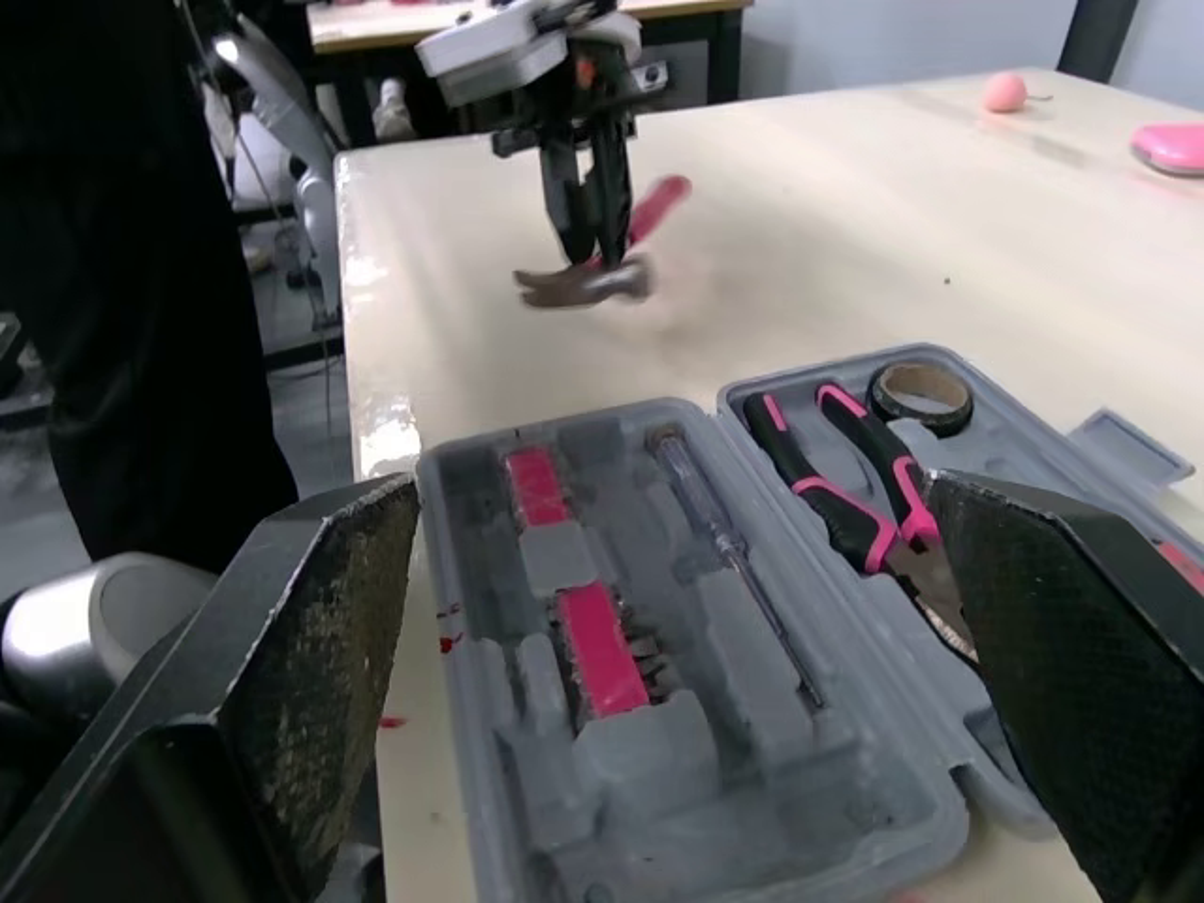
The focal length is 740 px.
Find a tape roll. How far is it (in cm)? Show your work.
Position in the image: (909, 390)
Edges: (872, 381), (971, 411)
Apparent size = √((971 - 872)² + (411 - 381)²) = 103 px
Real size ≈ 4.1 cm
Distance from the camera = focal length × real size / apparent size = 740 × 4.1 / 103 = 29.5 cm
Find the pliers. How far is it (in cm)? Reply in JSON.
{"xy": [905, 550], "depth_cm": 24.6}
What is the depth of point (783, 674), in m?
0.22
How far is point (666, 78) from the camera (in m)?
0.32
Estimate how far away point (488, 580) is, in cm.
25.6
